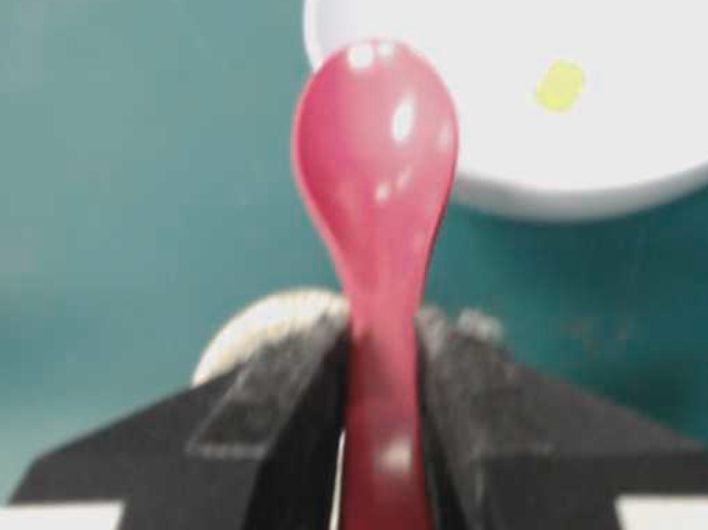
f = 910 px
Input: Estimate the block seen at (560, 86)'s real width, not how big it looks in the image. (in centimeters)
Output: 1.4cm
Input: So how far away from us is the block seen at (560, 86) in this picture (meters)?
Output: 0.304m
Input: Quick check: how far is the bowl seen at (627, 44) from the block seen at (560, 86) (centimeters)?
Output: 3.5cm
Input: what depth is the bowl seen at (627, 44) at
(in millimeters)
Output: 318mm
